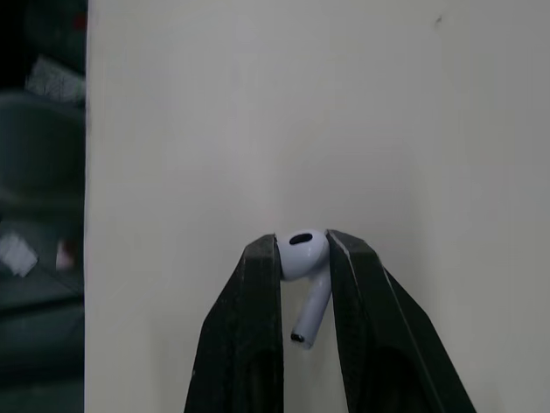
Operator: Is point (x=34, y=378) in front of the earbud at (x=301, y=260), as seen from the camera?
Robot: No.
